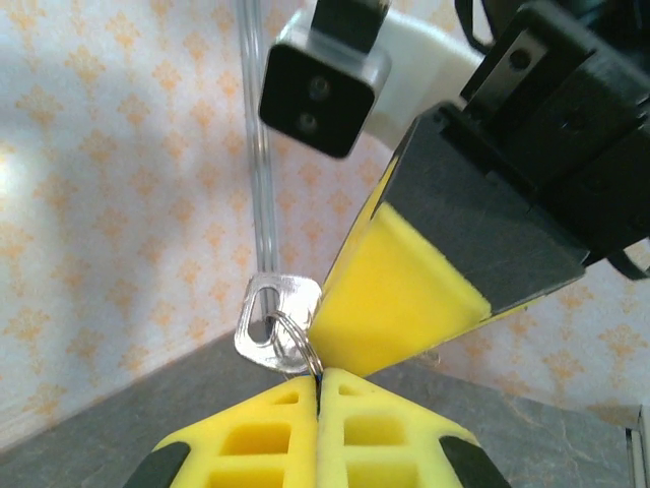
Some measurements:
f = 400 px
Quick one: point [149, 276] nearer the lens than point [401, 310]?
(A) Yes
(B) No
(B)
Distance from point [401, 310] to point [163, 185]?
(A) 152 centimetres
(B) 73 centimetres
(B)
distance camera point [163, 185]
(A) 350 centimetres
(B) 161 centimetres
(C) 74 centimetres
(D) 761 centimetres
(C)
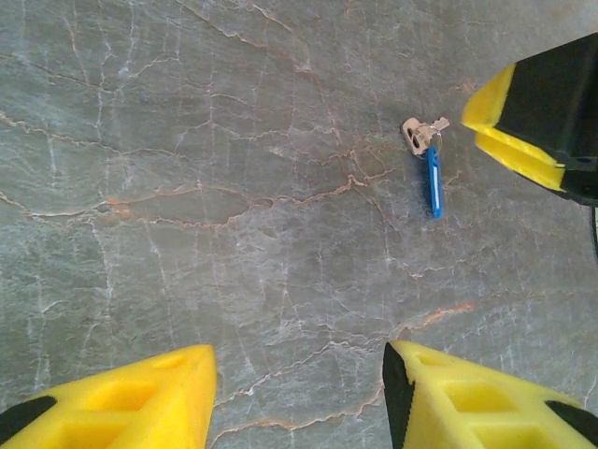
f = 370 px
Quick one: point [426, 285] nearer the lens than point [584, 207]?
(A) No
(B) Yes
(B)
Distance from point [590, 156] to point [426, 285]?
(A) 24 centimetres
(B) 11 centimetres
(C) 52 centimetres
(B)
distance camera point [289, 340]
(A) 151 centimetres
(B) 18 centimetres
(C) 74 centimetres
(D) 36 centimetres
(B)
